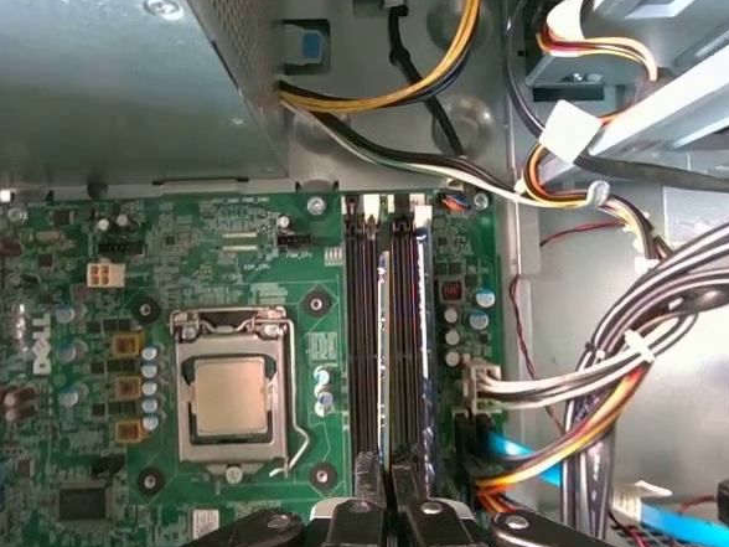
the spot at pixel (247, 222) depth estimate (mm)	217
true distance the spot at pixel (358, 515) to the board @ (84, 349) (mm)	165
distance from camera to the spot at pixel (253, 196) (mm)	218
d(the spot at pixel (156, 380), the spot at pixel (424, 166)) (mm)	148
